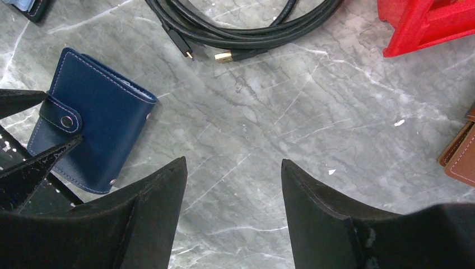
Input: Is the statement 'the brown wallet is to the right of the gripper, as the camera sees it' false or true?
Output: true
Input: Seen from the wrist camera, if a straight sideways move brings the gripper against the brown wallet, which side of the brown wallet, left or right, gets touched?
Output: left
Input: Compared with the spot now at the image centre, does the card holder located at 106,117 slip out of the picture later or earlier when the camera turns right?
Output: earlier
